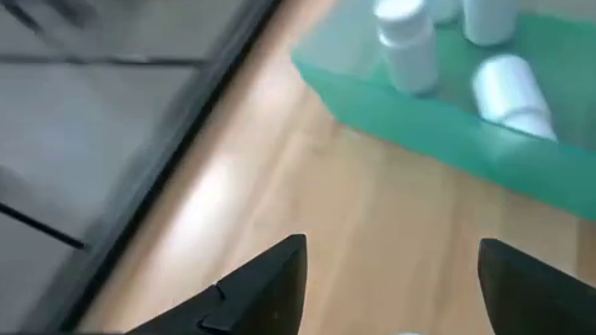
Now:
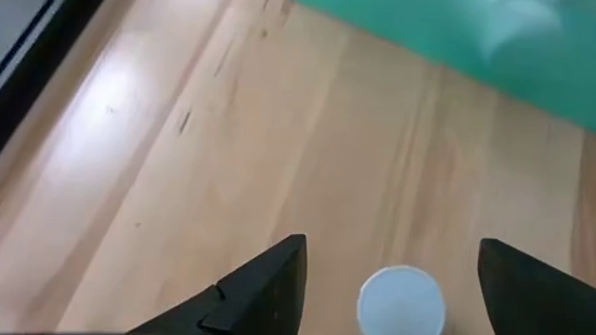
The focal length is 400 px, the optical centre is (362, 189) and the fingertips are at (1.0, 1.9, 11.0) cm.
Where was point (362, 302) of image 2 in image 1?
out of view
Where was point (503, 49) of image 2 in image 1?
[507, 154]
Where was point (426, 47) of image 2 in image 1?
[445, 156]
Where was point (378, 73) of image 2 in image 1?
[408, 178]
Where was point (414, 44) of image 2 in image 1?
[436, 154]
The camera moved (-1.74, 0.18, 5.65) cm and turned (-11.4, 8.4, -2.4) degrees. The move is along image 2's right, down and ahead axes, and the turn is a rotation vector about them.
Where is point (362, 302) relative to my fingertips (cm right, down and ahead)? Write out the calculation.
In image 1: out of view, so can't triangulate
Depth by eye: about 12.8 cm
Right of the camera = (x - centre x) * depth / focal length = (362 - 362) * 12.8 / 400 = 0.0 cm
Down from the camera = (y - centre y) * depth / focal length = (302 - 189) * 12.8 / 400 = 3.6 cm
Offset = (right, down, depth) - fingertips = (0.0, 3.6, 12.8) - (1.0, 1.9, 11.0) = (-1.0, 1.7, 1.8) cm
Would the fingertips close on that exact spot? no
